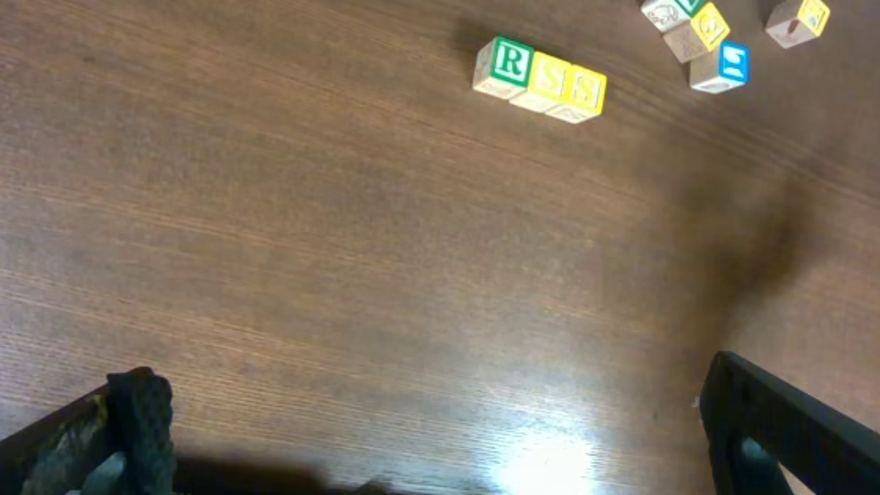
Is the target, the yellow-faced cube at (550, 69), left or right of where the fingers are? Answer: right
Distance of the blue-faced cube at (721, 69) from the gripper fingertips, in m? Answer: 0.42
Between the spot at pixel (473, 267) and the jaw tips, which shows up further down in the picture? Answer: the jaw tips
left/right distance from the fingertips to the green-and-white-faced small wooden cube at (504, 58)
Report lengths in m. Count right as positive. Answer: 0.06
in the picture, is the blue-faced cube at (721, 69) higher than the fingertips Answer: yes
